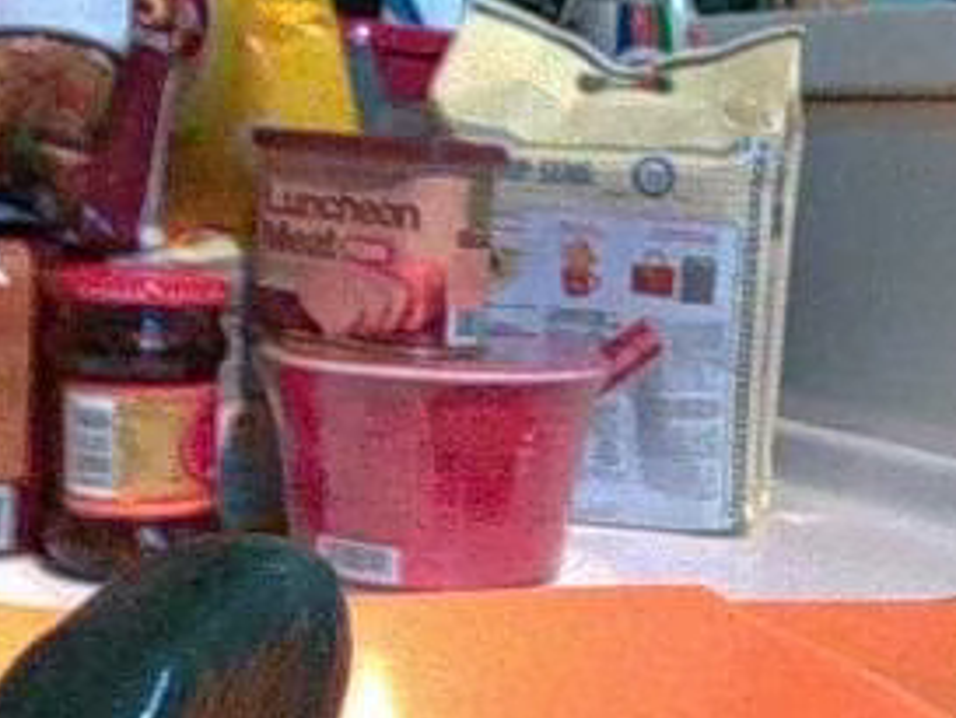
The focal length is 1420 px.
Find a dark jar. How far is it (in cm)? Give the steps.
Pixel: (138, 341)
Edges: (53, 419), (218, 427)
Span in pixels = √((218 - 53)² + (427 - 419)²) = 165 px
Physical span ≈ 5.5 cm
Distance from the camera = focal length · physical span / span in pixels = 1420 · 5.5 / 165 = 47.3 cm
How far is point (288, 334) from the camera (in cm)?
53.0
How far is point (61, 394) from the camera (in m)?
0.48
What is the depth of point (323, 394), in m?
0.49
